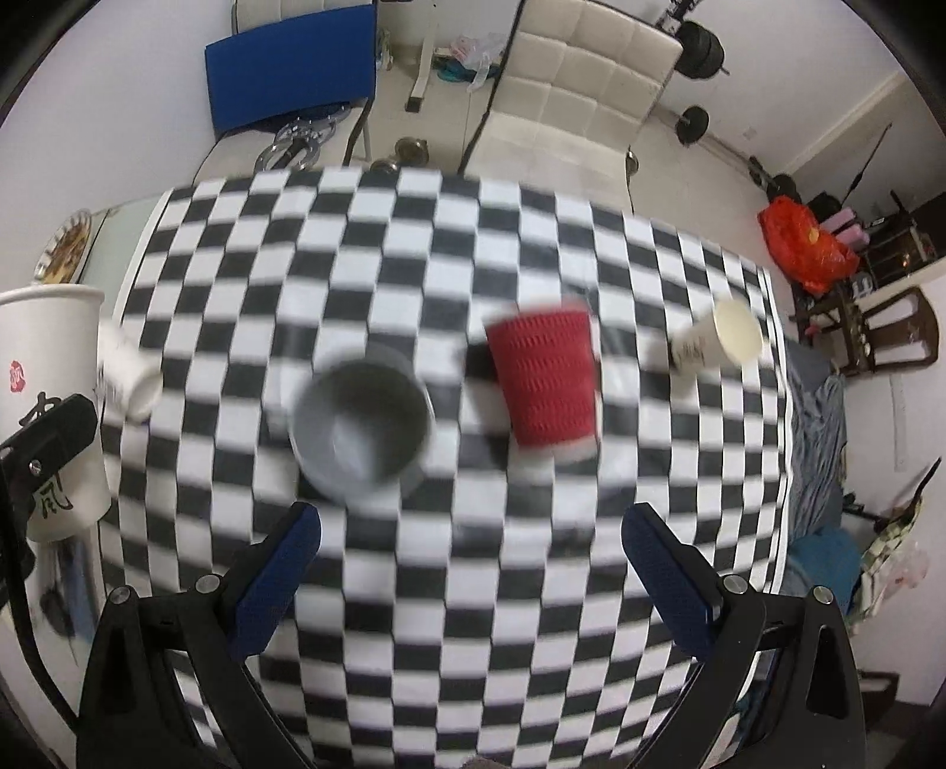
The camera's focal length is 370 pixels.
Input: If the red ribbed cup located at (548, 377) stays put, which way does the white paper cup located at (714, 344) go to reach it, right or left?
Output: left
Input: which way does the grey mug need to move to get to the white paper cup located at (714, 344)? left or right?
Output: right
Input: Do you think the red ribbed cup located at (548, 377) is too wide for the gripper fingers if they open to 0.1 m? Return a boolean.
Output: False
